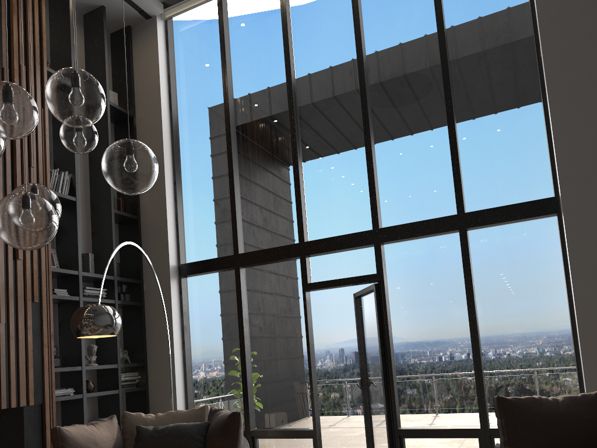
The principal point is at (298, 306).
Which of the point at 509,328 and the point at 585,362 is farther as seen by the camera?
the point at 509,328

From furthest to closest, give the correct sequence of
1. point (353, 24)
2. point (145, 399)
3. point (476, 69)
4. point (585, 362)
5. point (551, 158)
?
1. point (145, 399)
2. point (353, 24)
3. point (476, 69)
4. point (551, 158)
5. point (585, 362)

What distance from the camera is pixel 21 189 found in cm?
241

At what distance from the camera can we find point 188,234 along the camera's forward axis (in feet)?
21.2

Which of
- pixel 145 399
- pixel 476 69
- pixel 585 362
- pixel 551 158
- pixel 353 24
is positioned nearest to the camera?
pixel 585 362

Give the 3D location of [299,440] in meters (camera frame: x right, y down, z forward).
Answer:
(0.01, 1.48, 5.64)

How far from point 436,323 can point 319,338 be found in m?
19.1

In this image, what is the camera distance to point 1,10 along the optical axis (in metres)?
4.84

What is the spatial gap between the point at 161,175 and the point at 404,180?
3.02 meters

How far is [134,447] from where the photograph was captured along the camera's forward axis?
4.16 meters

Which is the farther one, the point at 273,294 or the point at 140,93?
the point at 140,93

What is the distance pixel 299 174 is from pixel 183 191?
169 centimetres

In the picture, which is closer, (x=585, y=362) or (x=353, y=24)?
(x=585, y=362)

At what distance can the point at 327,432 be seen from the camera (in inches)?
327

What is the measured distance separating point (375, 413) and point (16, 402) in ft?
11.8

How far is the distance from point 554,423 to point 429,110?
3.39m

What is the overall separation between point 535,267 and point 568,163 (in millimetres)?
945

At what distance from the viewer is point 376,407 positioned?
18.7 feet

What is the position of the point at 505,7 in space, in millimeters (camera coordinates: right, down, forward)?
(2022, -2917, 4977)

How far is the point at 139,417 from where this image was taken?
175 inches

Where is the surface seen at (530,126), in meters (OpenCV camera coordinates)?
(2.19, -1.70, 4.82)

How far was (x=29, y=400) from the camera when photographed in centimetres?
463

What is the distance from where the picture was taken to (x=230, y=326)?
613 centimetres
